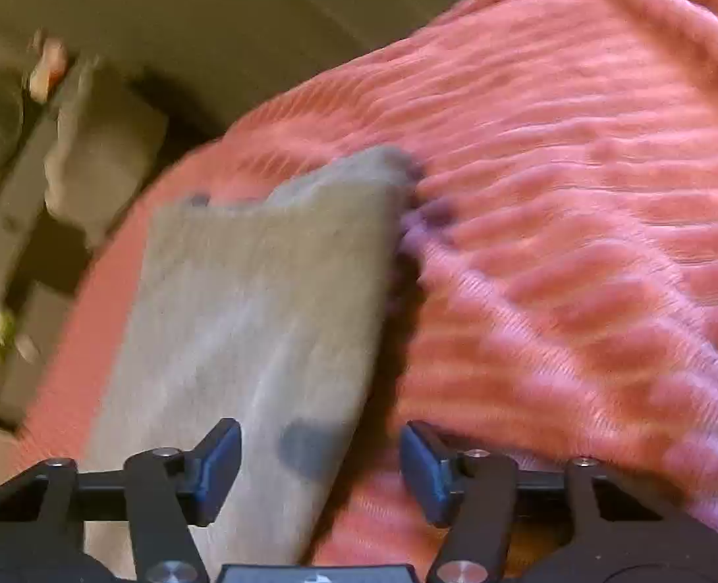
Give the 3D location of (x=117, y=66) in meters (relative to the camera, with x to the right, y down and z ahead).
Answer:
(-0.818, -0.798, 1.411)

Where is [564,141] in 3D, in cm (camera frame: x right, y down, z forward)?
(8.0, -5.9, 17.1)

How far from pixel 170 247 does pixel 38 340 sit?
4.314 ft

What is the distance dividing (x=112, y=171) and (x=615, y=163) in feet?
4.502

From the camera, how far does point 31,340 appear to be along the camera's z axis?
1.268 meters

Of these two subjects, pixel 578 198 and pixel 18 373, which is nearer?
pixel 578 198

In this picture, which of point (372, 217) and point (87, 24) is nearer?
point (372, 217)

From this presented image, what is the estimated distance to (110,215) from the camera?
1.308 meters

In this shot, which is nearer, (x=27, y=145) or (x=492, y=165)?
(x=492, y=165)

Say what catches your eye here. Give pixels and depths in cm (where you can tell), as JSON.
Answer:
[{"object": "pants", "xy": [258, 297]}, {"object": "bedspread", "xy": [607, 211], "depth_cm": 14.1}]

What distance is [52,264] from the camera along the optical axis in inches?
52.78

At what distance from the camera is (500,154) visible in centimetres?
19.1

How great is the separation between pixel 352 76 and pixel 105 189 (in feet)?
3.892

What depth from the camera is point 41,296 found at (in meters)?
1.296

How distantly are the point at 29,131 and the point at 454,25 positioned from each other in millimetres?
1617

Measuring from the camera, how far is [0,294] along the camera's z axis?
1.245 m

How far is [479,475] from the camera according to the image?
86mm

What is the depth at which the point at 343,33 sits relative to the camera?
3.551 ft
